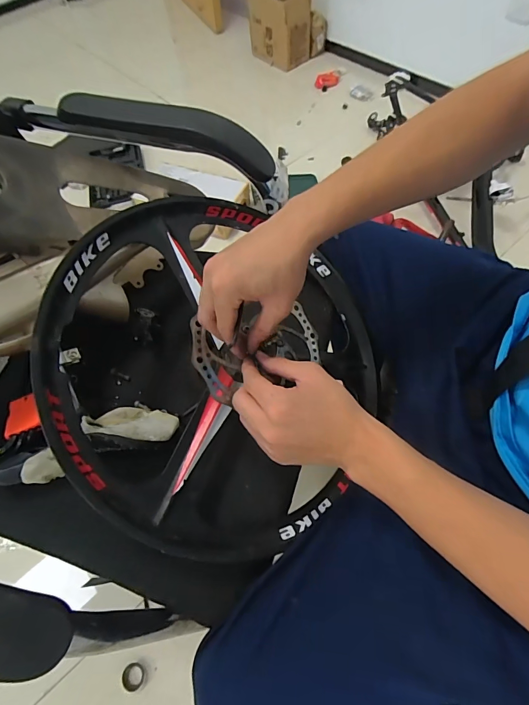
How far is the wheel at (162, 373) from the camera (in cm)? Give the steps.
Opposite edges: (204, 197), (204, 561)
Physical size ~ 40.5 cm
Size in the image = 561 - 197 = 364 px
Focal length ~ 370 px
Distance from the camera = focal length * physical size / size in the image = 370 * 40.5 / 364 = 41.2 cm
